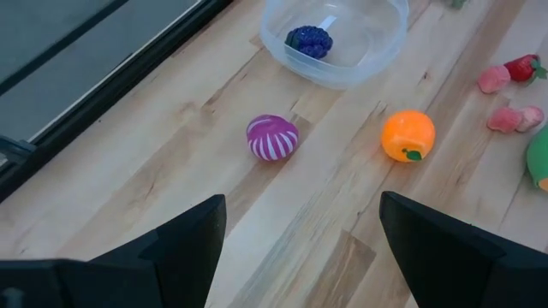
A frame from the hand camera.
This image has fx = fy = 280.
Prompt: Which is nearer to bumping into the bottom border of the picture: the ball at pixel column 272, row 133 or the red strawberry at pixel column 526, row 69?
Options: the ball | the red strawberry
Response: the ball

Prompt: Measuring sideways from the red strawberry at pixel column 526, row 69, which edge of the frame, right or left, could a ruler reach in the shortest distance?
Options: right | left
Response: right

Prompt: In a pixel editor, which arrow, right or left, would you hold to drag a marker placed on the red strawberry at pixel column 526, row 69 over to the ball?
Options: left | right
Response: left

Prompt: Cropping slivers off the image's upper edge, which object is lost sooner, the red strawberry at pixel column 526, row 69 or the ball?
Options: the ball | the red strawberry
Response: the red strawberry

